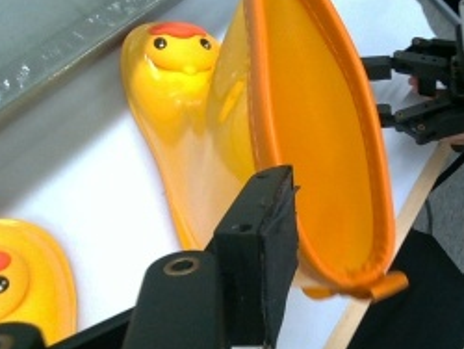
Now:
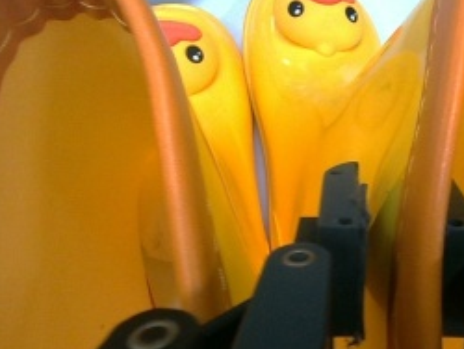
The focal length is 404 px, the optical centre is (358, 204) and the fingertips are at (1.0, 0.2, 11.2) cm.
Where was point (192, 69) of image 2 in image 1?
out of view
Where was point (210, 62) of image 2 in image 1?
[18, 288]
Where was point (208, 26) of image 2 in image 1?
[24, 241]
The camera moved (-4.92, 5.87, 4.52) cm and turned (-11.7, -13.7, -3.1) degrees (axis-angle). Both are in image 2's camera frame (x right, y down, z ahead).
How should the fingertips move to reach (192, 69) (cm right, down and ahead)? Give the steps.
In image 1: out of view, so can't triangulate
Depth ≈ 19.1 cm
Right of the camera = (x - centre x) × depth / focal length = (192 - 358) × 19.1 / 404 = -7.8 cm
Down from the camera = (y - centre y) × depth / focal length = (69 - 204) × 19.1 / 404 = -6.4 cm
From the fingertips = (right, down, depth) - fingertips = (-7.8, -6.4, 19.1) - (1.0, 0.2, 11.2) = (-8.8, -6.6, 7.9) cm
Between the fingers? no
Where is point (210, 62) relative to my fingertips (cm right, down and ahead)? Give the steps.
In image 1: (18, 288)
Lens distortion: small
With the camera's turn undone = (18, 288) rotated by (11.7, 13.7, 3.1) degrees = (160, 185)
Shift in y = 185 - 62 = 123 px
Pixels from centre = 185 - 204 = -19 px
Depth = (focal length × move down - pixels from centre × move ahead) / shift = (404 × 5.87 - (-19) × 4.52) / 123 = (2371.48 - (-85.88)) / 123 = 2457.36 / 123 = 20.0 cm
Right of the camera = (x - centre x) × depth / focal length = (210 - 358) × 20.0 / 404 = -7.3 cm
Down from the camera = (y - centre y) × depth / focal length = (62 - 204) × 20.0 / 404 = -7.0 cm
From the fingertips = (right, down, depth) - fingertips = (-7.3, -7.0, 20.0) - (1.0, 0.2, 11.2) = (-8.3, -7.2, 8.8) cm
Between the fingers? no
